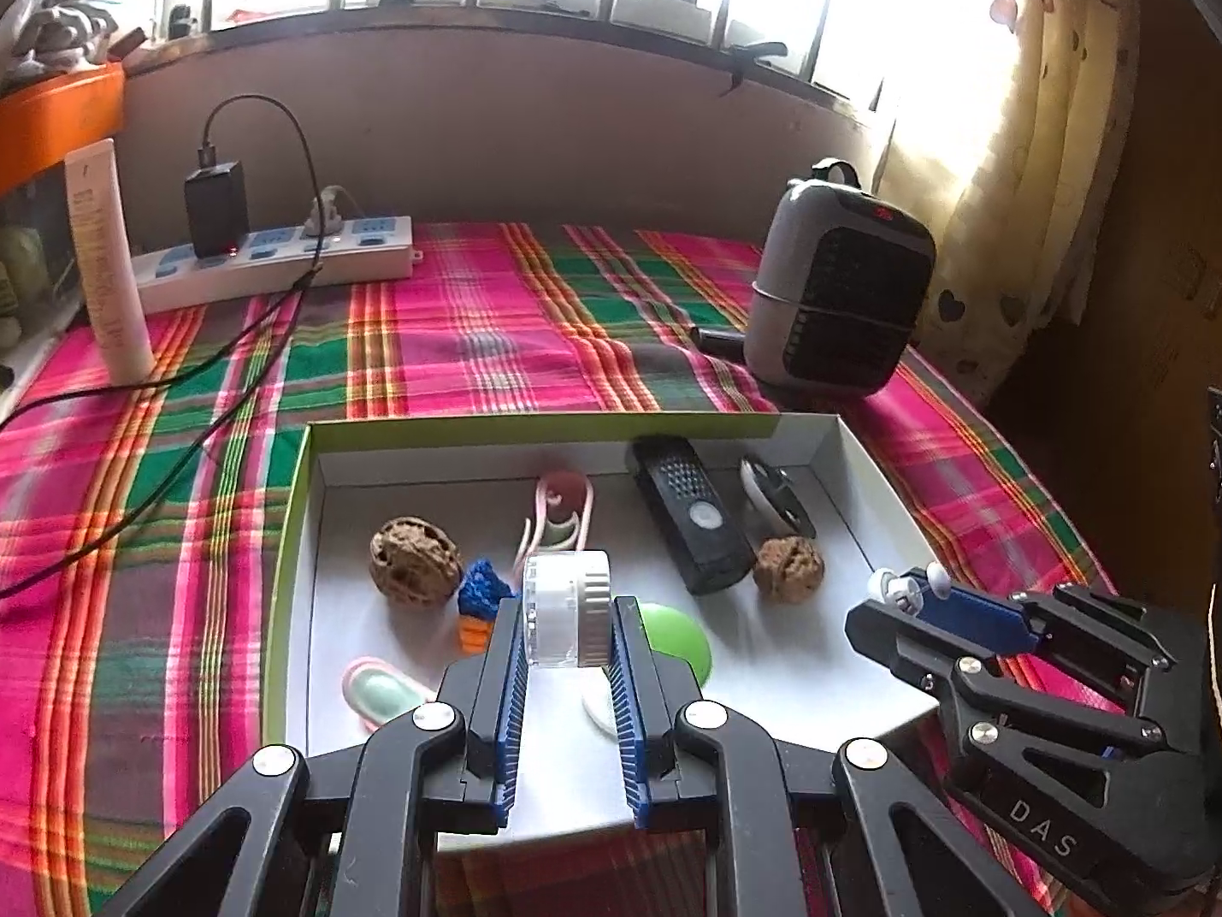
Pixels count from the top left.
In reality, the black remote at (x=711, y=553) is 2.7 cm wide.
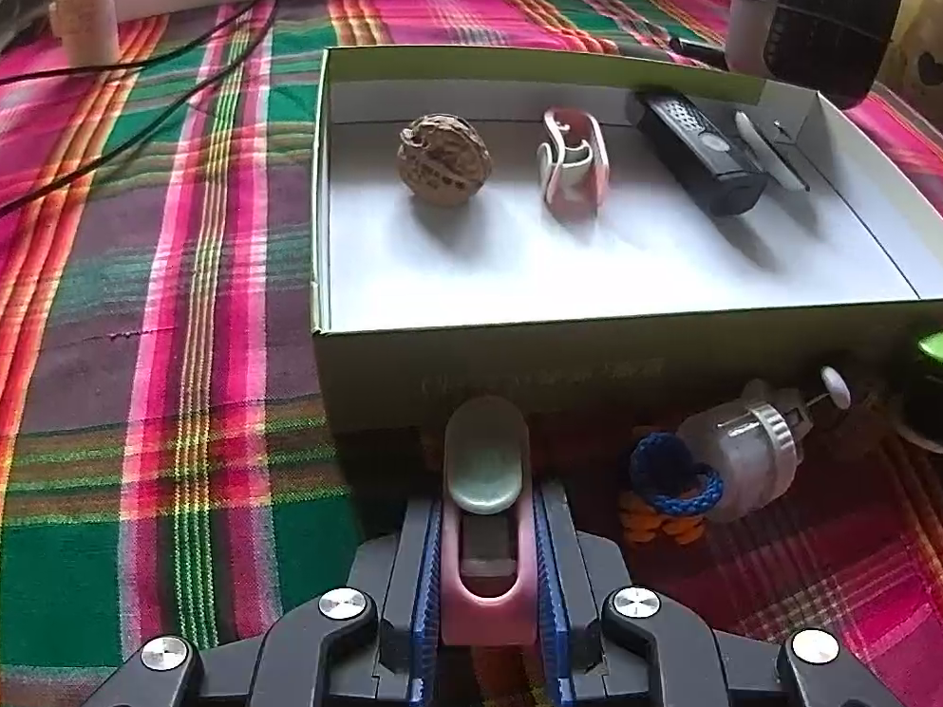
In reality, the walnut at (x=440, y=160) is 2.9 cm wide.
